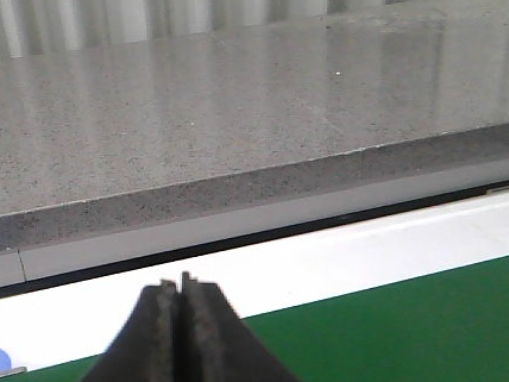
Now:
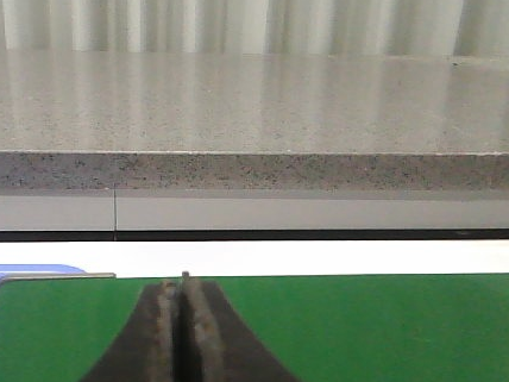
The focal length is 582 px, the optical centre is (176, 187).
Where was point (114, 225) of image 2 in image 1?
[24, 276]
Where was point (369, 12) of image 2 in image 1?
out of view
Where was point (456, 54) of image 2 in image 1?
[329, 11]
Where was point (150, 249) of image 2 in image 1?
[62, 296]
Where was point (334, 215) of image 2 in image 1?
[229, 228]
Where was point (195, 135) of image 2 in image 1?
[87, 174]
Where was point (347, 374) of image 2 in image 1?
out of view
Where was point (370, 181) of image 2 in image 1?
[255, 193]
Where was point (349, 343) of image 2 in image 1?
out of view
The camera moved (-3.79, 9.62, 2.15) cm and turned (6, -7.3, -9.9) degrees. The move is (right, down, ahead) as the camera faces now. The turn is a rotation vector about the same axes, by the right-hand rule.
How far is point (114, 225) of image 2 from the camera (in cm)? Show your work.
Same point in image 1: (24, 276)
Lens distortion: small
Without the rotation = (24, 276) rotated by (-6, 7.3, 9.9) degrees = (81, 315)
Parallax in y = 315 - 225 = 90 px
Pixels from centre = 315 - 187 = 128 px
Depth = (focal length · move down - pixels from centre · move ahead) / parallax = (582 · 9.62 - 128 · 2.15) / 90 = (5598.84 - 275.2) / 90 = 5323.64 / 90 = 59.2 cm
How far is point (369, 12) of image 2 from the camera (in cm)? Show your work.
Same point in image 1: out of view, so can't triangulate
Estimated depth ≈ 103.3 cm
